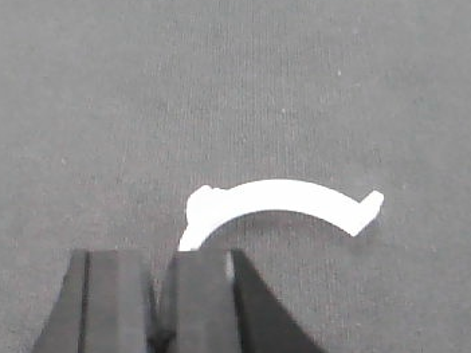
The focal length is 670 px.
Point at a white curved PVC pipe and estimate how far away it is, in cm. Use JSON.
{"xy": [210, 207], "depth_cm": 38.2}
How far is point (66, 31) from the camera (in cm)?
50.0
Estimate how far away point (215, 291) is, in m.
0.105
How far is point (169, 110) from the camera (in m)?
0.441
